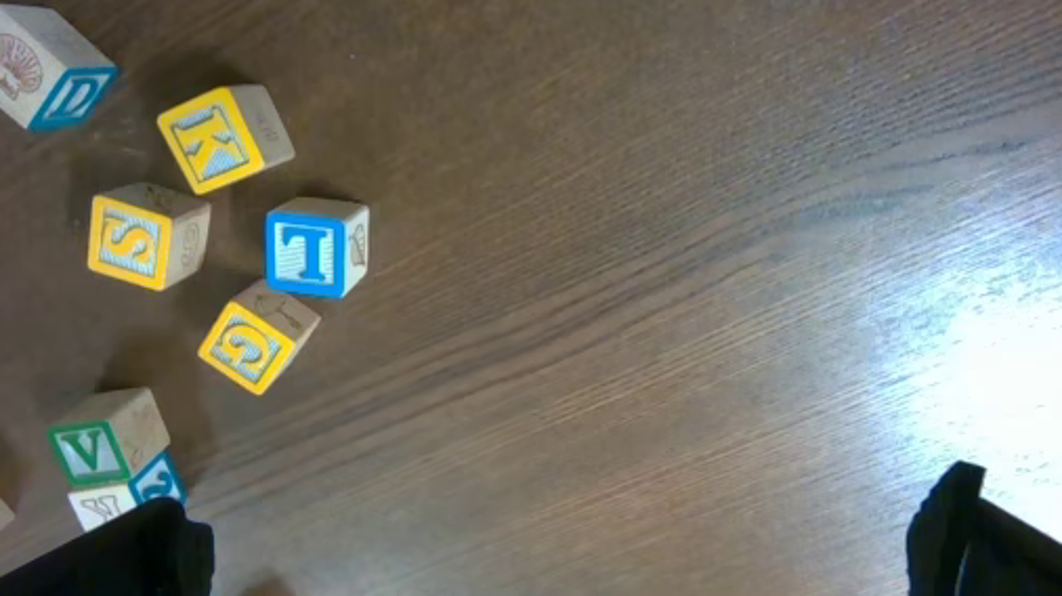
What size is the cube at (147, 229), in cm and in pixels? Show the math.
Physical span ≈ 4.0 cm
Endpoints: (134, 285), (158, 187)
Span in pixels = √((158 − 134)² + (285 − 187)²) = 101 px
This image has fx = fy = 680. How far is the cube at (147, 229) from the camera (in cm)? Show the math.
Depth = focal length × physical span / span in pixels = 680 × 4.0 / 101 = 26.9 cm
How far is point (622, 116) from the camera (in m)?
0.260
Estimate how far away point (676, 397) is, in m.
0.297
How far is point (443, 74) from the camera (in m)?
0.259
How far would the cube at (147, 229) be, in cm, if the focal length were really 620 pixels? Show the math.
Depth = focal length × physical span / span in pixels = 620 × 4.0 / 101 = 24.6 cm
